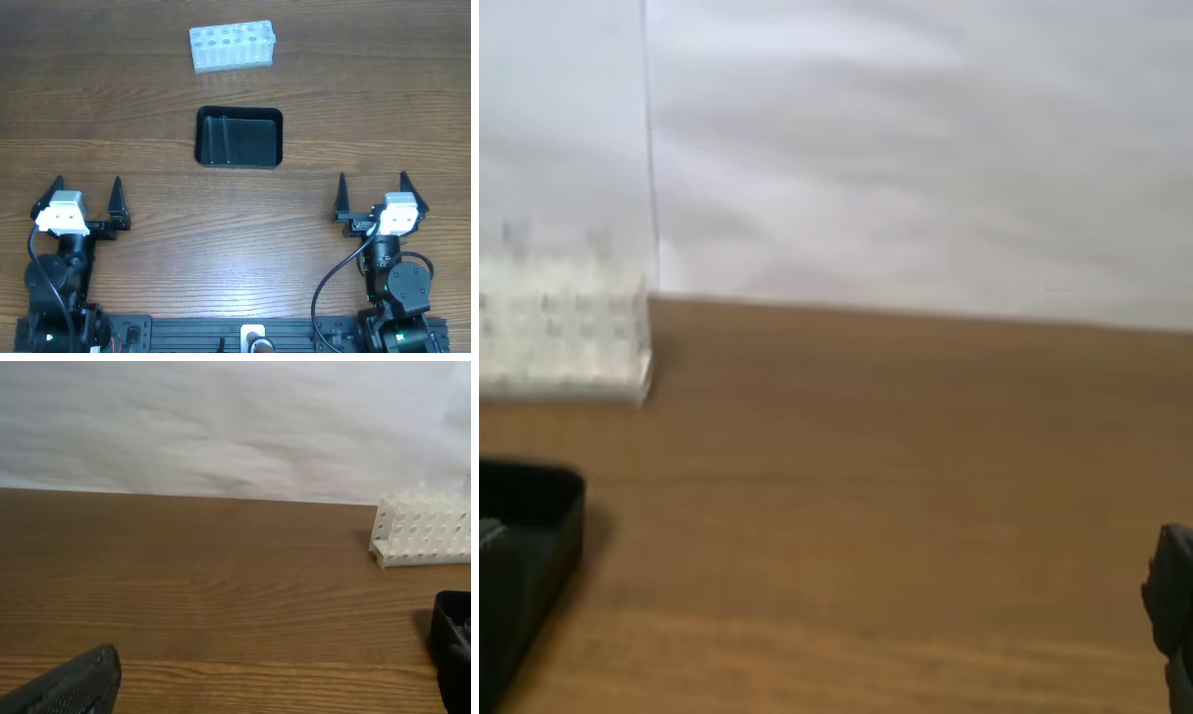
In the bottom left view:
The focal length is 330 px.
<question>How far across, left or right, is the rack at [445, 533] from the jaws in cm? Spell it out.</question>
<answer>Right twenty-two centimetres</answer>
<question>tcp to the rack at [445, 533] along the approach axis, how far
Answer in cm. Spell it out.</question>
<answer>Thirty-four centimetres</answer>
